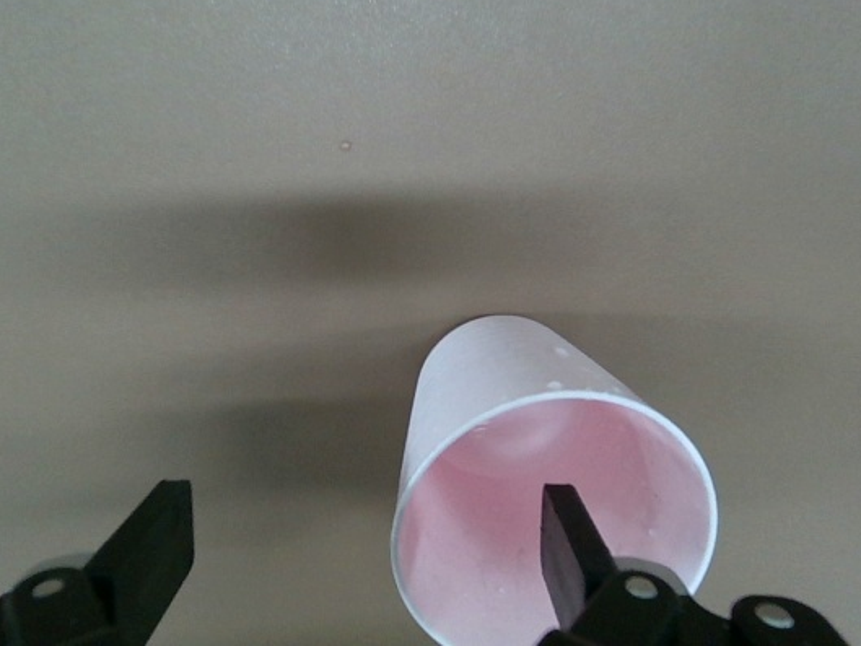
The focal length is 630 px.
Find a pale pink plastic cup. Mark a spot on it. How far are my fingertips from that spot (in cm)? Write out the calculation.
Where the fingertips would meet: pixel (369, 501), depth ~ 16.4 cm
Pale pink plastic cup: pixel (655, 508), depth ~ 16.3 cm
Ahead = object depth - fingertip depth = 16.3 - 16.4 = -0.1 cm
Right of the fingertips ~ 7.5 cm
Down from the fingertips ~ 0.2 cm
Distance = sqrt(ahead**2 + right**2 + down**2) = sqrt((-0.1)**2 + 7.5**2 + 0.2**2) = 7.5 cm
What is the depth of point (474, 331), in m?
0.20
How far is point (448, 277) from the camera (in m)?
0.21
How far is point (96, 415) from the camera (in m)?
0.22
